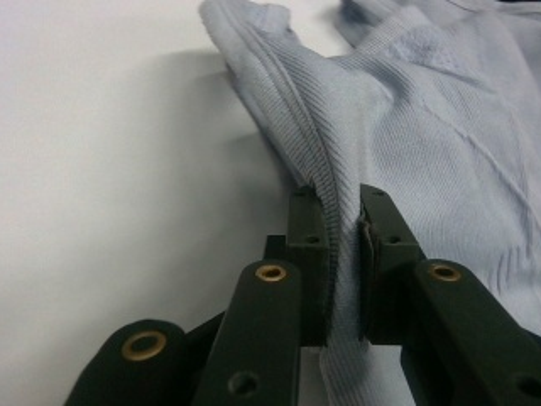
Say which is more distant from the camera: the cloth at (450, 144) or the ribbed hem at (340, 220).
Looks like the cloth.
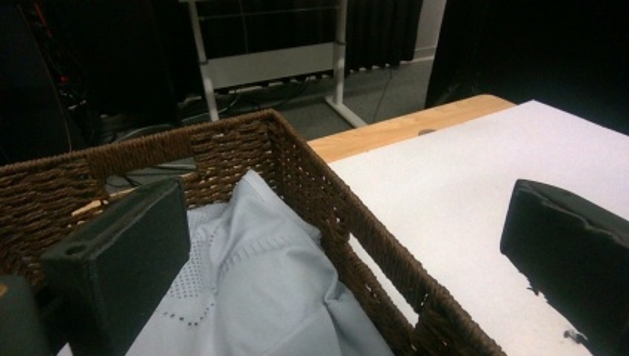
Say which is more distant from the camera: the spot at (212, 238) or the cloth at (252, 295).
Looks like the spot at (212, 238).
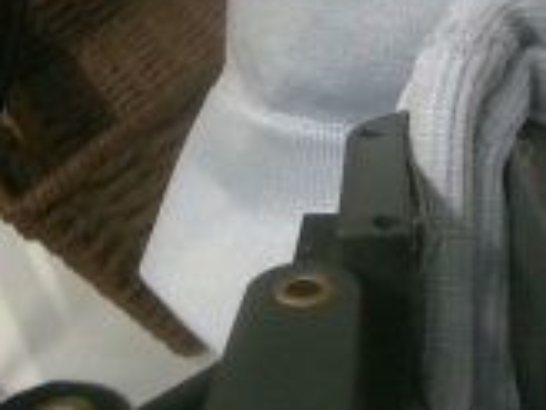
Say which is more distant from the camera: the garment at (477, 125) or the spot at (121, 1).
Looks like the spot at (121, 1).
